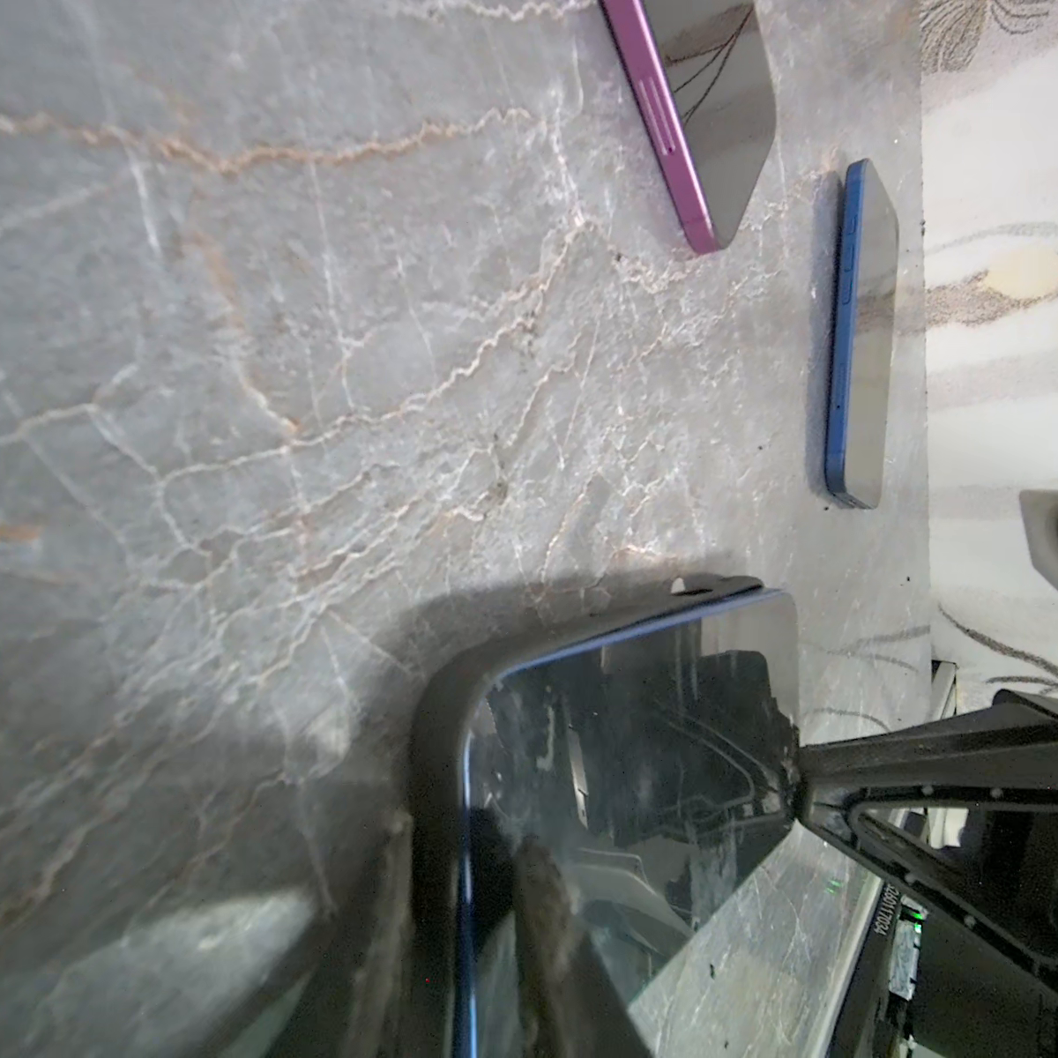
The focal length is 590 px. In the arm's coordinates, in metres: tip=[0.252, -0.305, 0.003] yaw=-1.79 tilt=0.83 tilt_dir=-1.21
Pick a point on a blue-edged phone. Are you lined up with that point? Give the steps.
Blue-edged phone: pixel (860, 391)
Where the gripper would land if lowered vertically: (442, 863)
Error right in the image ≈ 0.266 m
Error up in the image ≈ 0.098 m
Image right, in the arm's axes = (cos(yaw), sin(yaw)) = (cos(-1.79), sin(-1.79)) = (-0.217, -0.976)
Image up, in the arm's axes = (-sin(yaw), cos(yaw)) = (0.976, -0.217)
Move = error right × image right + error up × image up = 0.266 × (-0.217, -0.976) + 0.098 × (0.976, -0.217) = (0.038, -0.281) m
Target = tip + move = (0.252, -0.305) + (0.038, -0.281) = (0.290, -0.586) m
Length of the move = √(0.038² + (-0.281)²) = 0.284 m
Lined up (within 0.02 m)? 0.284 ≥ 0.02, so no
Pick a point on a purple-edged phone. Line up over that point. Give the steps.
Purple-edged phone: pixel (689, 46)
Where the gripper would land if lowered vertically: (442, 863)
Error right in the image ≈ 0.089 m
Error up in the image ≈ 0.161 m
Image right, in the arm's axes = (cos(yaw), sin(yaw)) = (cos(-1.79), sin(-1.79)) = (-0.217, -0.976)
Image up, in the arm's axes = (-sin(yaw), cos(yaw)) = (0.976, -0.217)
Move = error right × image right + error up × image up = 0.089 × (-0.217, -0.976) + 0.161 × (0.976, -0.217) = (0.138, -0.122) m
Target = tip + move = (0.252, -0.305) + (0.138, -0.122) = (0.390, -0.427) m
Length of the move = √(0.138² + (-0.122)²) = 0.184 m
Lined up before moving (within 0.02 m)? 0.184 ≥ 0.02, so no
